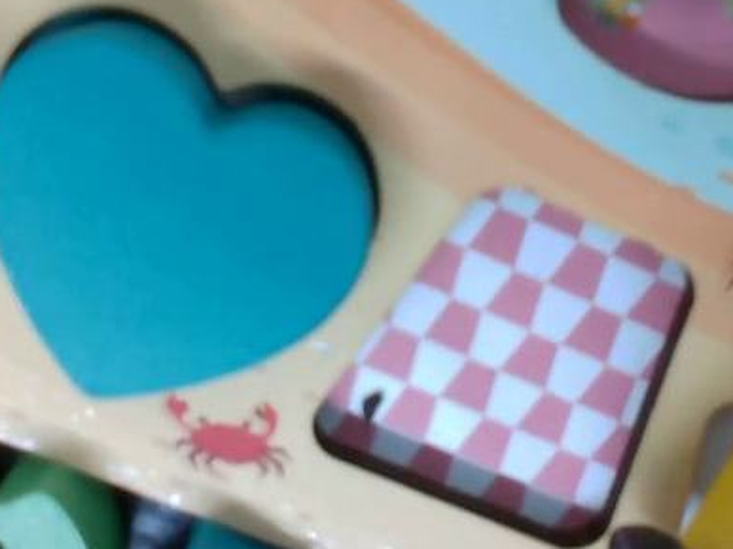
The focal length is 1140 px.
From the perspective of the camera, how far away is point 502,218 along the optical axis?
0.12m

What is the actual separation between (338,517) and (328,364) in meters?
0.02

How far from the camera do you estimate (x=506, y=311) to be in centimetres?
12.1

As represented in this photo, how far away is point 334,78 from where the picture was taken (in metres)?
0.11

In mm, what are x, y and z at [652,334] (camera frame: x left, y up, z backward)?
(-30, -6, -121)

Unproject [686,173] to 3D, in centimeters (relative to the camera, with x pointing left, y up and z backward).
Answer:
(-3.1, 1.0, -11.1)

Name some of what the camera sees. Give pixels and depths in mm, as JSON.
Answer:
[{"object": "teal heart", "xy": [167, 226], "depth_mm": 108}]

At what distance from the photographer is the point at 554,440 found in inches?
4.95

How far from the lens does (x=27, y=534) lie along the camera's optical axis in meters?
0.12

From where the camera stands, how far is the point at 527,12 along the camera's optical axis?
106mm

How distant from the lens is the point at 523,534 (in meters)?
0.13

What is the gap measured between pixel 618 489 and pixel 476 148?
0.140 ft

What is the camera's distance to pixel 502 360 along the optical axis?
0.402 feet
